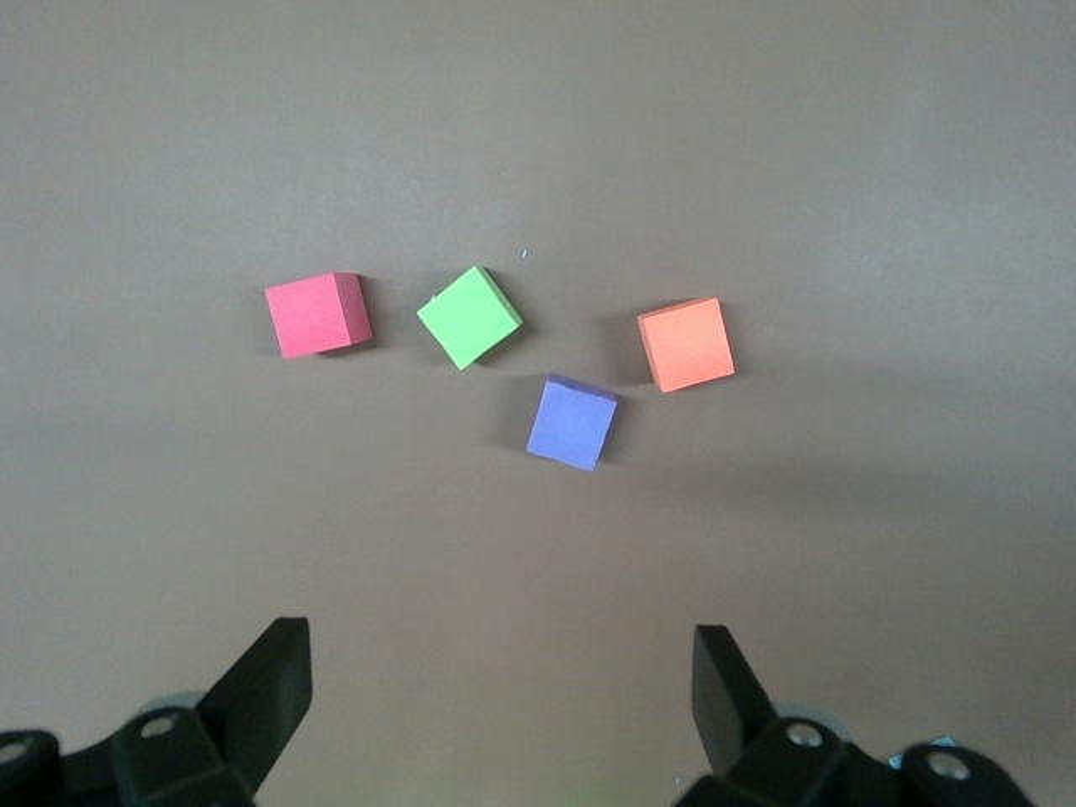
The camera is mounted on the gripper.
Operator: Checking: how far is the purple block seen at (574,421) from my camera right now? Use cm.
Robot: Depth: 53.2 cm.
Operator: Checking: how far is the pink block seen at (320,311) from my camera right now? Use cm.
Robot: Depth: 52.5 cm.
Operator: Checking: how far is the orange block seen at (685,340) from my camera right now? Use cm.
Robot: Depth: 51.2 cm.
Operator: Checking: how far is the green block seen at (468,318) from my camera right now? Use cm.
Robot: Depth: 52.2 cm.
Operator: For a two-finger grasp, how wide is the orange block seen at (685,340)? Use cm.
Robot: Around 6.1 cm, I'd say.
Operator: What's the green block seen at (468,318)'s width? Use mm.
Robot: Approximately 64 mm.
